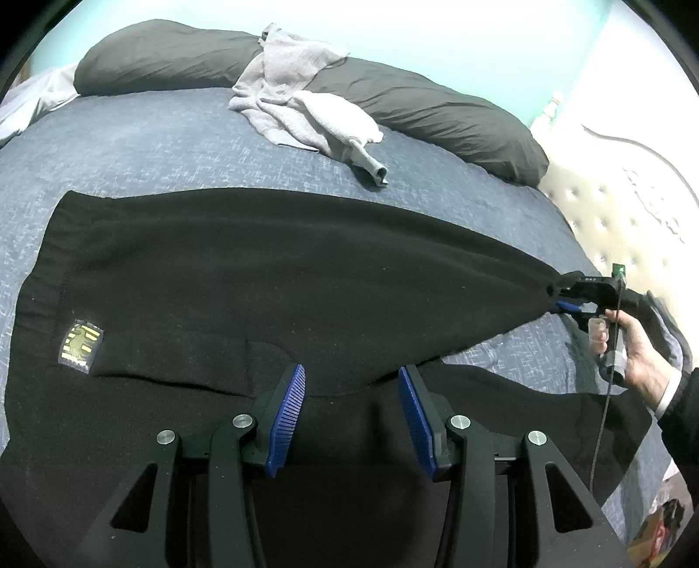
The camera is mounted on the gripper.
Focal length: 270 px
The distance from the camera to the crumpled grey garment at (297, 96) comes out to 19 in.
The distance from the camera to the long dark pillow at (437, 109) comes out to 26 in.
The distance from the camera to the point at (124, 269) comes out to 5 in.
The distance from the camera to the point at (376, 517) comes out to 4 in.
